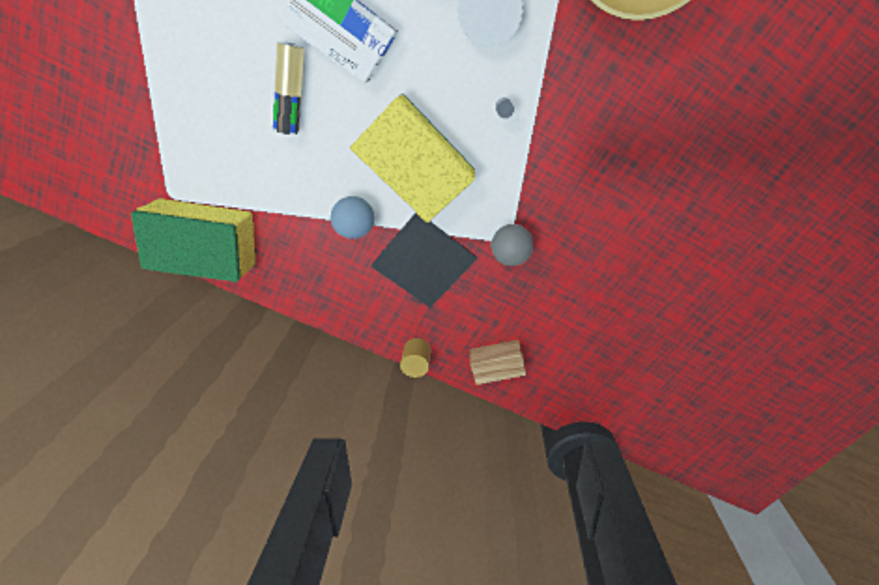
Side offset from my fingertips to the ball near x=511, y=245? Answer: The horizontal offset in the image from the tool tip to the ball near x=511, y=245 is 3.9 cm right.
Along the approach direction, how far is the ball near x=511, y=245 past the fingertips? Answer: Along the gripper's pointing direction, the ball near x=511, y=245 lies ahead of the fingertips by 26.7 cm.
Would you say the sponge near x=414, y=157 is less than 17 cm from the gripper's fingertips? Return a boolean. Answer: false
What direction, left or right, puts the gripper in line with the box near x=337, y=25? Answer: The side of the gripper that the box near x=337, y=25 is on is the left.
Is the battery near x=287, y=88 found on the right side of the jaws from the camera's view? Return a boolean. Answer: false
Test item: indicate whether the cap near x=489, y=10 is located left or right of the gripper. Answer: For alignment with the cap near x=489, y=10, the direction of travel is right.
